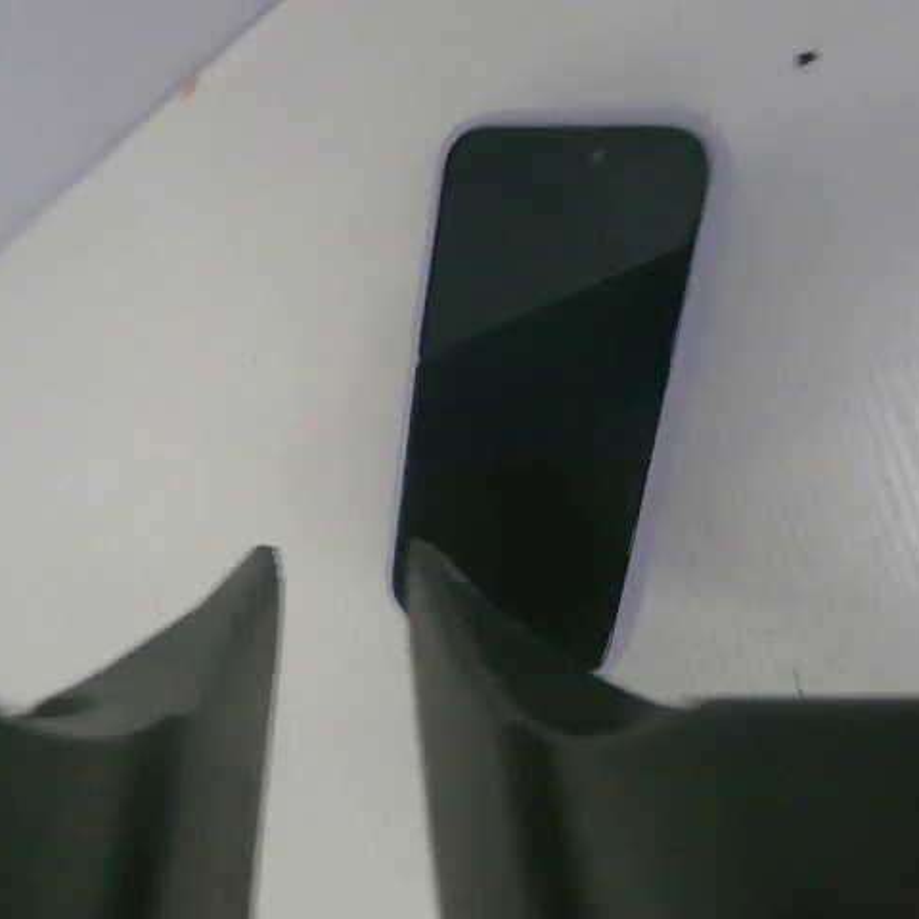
Tell me whether the phone at pixel <567, 224> is left or right of the end effector.
=> right
Would the gripper still be short of the phone at pixel <567, 224> after advancing 3.8 cm in the direction it points?
=> Yes.
